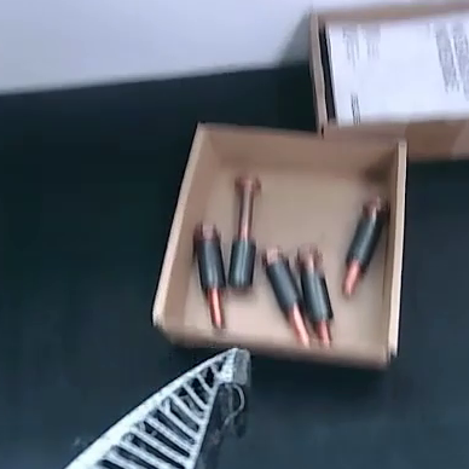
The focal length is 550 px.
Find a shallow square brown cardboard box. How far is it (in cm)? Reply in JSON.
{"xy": [318, 181], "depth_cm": 44.2}
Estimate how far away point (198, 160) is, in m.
0.416
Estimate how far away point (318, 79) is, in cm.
43.1
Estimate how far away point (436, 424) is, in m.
0.360
